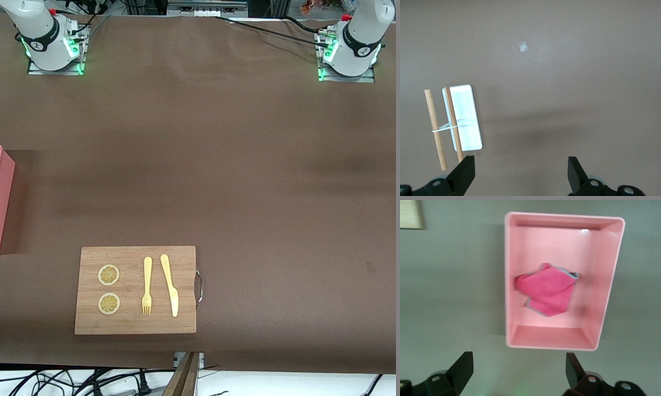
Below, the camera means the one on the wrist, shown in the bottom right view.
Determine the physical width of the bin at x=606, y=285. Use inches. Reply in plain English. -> Maybe 9.6 inches.
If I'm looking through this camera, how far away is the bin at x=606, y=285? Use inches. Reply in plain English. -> That's 14.8 inches.
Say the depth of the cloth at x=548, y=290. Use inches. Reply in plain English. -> 17.8 inches, roughly.
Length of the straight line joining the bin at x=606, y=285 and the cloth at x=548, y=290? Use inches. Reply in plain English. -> 6.0 inches
